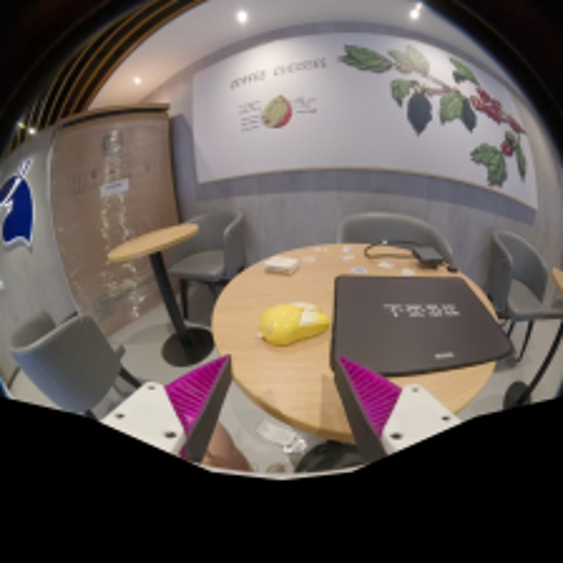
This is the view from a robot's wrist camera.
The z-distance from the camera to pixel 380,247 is 57 cm.
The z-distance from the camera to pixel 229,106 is 124 cm.
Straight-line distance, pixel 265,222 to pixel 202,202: 66 cm.
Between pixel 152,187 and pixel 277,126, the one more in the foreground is pixel 277,126.
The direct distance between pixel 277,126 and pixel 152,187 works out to 120 cm.
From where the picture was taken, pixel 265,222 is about 165 cm away.
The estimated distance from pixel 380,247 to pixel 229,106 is 156 cm.
